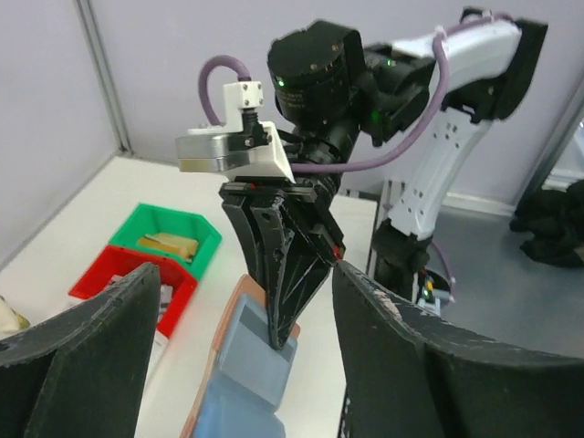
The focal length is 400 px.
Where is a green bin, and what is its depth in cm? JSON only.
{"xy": [153, 219], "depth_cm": 81.7}
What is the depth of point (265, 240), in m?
0.292
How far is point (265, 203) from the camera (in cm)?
27.4
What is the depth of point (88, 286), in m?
0.683
